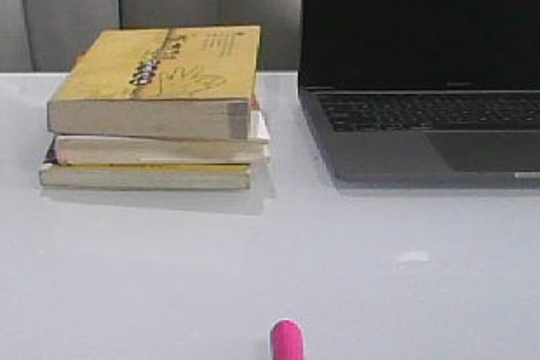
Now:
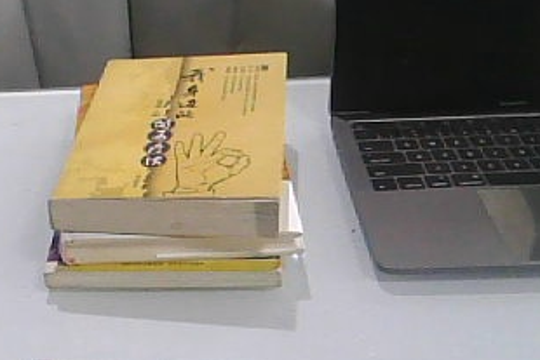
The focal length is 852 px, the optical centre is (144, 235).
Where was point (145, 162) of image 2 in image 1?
[133, 82]
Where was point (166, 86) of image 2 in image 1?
[153, 44]
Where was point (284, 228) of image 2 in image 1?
[254, 135]
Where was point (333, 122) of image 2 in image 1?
[300, 95]
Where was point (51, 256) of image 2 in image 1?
[47, 160]
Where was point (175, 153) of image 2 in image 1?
[159, 77]
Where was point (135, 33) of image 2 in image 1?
hidden
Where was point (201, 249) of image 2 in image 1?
[180, 152]
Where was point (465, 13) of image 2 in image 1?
out of view
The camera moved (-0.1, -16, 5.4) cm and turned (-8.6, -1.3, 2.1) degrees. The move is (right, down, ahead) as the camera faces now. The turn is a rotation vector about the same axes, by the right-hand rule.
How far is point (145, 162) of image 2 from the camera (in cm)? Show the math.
In image 1: (133, 82)
Lens distortion: small
Corrected for the turn = (133, 82) rotated by (8.6, 1.3, -2.1) degrees = (144, -54)
Parallax in y = -54 - 162 = -216 px
Pixels from centre = -54 - 235 = -289 px
Depth = (focal length * move down - pixels from centre * move ahead) / parallax = (852 * (-16) - (-289) * 5.4) / (-216) = (-13632 - (-1560.6)) / (-216) = -12071.4 / (-216) = 55.9 cm
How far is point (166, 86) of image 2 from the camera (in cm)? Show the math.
In image 1: (153, 44)
Lens distortion: small
Corrected for the turn = (153, 44) rotated by (8.6, 1.3, -2.1) degrees = (163, -97)
Parallax in y = -97 - 86 = -183 px
Pixels from centre = -97 - 235 = -332 px
Depth = (focal length * move down - pixels from centre * move ahead) / parallax = (852 * (-16) - (-332) * 5.4) / (-183) = (-13632 - (-1792.8)) / (-183) = -11839.2 / (-183) = 64.7 cm
